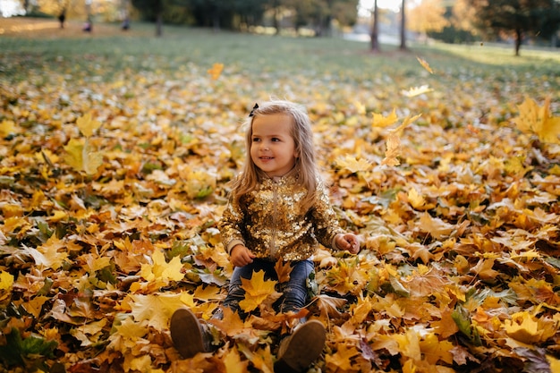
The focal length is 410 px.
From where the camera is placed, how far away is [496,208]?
2.49m

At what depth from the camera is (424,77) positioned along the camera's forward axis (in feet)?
32.2

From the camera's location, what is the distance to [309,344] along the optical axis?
133 cm

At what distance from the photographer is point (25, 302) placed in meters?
1.67

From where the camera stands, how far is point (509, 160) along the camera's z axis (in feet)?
10.3

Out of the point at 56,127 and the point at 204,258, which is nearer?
the point at 204,258

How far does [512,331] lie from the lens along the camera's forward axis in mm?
1458

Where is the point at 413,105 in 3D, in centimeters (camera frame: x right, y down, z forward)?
(206, -125, 628)

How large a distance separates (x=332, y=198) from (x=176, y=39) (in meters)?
19.7

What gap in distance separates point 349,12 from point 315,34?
3.52m

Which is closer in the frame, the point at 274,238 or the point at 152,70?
the point at 274,238

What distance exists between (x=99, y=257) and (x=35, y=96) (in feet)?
15.4

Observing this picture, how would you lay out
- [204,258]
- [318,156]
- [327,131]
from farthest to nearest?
[327,131]
[318,156]
[204,258]

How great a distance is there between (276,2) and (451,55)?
2334 centimetres

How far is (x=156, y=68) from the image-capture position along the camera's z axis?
32.8 ft

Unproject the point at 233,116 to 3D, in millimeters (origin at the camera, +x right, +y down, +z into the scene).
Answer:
(-639, -949, 5547)

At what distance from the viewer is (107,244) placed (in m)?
2.15

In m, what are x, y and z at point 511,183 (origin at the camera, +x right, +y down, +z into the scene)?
(1.62, -0.02, 2.86)

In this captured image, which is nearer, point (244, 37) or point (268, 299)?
point (268, 299)

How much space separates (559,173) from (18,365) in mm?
3364

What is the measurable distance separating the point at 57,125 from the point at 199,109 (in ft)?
6.37

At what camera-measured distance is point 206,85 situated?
797cm

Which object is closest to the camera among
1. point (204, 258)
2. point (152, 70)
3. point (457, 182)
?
point (204, 258)
